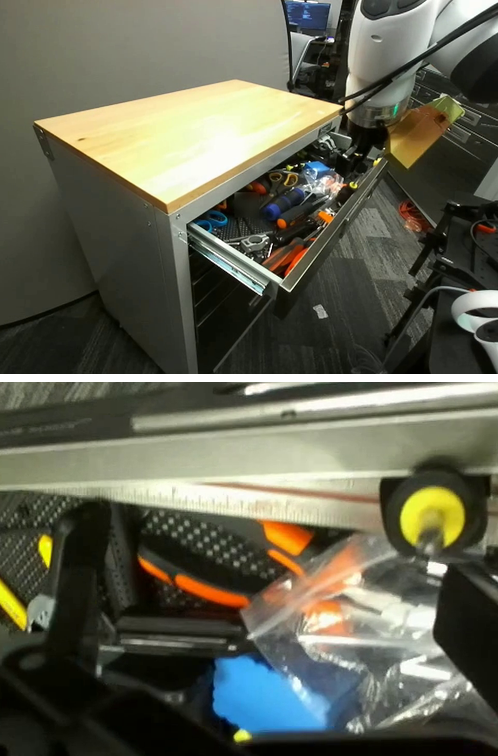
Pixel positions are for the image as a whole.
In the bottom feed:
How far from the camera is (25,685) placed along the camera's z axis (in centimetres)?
10.2

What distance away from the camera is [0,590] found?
1.332ft

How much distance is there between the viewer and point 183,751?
8.3cm

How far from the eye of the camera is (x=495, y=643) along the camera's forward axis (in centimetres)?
13.8

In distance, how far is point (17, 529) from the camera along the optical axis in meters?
0.369

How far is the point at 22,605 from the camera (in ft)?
1.334
